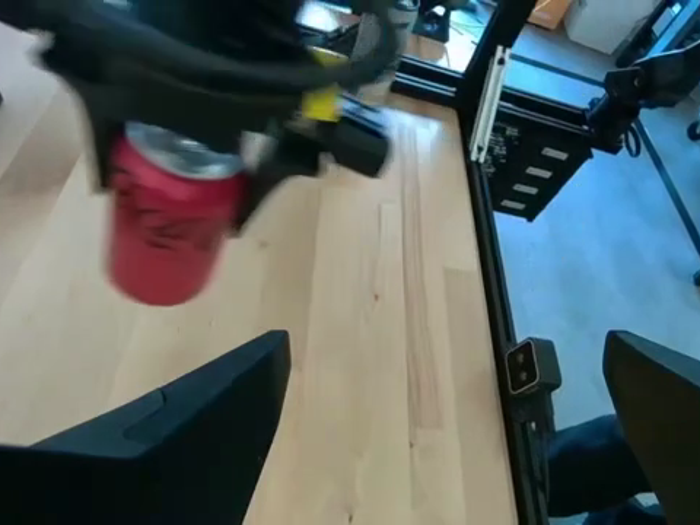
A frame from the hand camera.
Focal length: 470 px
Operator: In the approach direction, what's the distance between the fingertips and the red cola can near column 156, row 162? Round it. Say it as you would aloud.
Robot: Ten centimetres
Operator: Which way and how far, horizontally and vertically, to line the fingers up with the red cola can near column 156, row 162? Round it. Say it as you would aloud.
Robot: Eleven centimetres left; three centimetres up
